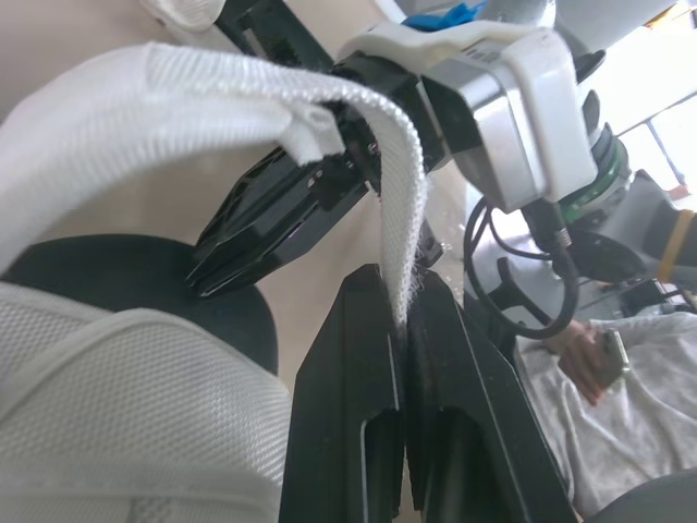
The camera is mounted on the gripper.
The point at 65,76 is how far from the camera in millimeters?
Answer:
67mm.
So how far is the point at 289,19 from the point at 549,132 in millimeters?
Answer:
104mm.
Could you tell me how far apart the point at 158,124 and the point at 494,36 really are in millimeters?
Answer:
97mm.
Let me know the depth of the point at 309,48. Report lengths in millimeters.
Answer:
163mm.
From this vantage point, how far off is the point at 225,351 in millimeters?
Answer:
117mm.
